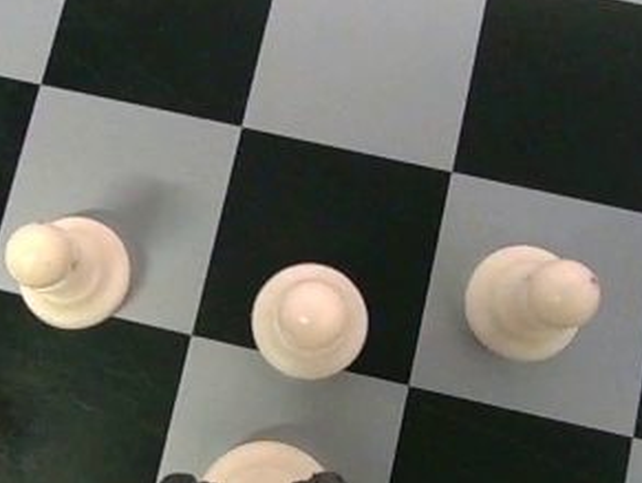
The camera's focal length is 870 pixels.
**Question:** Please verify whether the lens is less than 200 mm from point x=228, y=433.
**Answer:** Yes.

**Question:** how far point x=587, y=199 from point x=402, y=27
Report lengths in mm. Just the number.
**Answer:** 37

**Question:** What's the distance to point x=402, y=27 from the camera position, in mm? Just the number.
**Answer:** 132

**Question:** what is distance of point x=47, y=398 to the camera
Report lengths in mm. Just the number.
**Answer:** 122

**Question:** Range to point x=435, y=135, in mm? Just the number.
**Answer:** 130

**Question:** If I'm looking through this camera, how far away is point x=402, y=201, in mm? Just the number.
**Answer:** 128

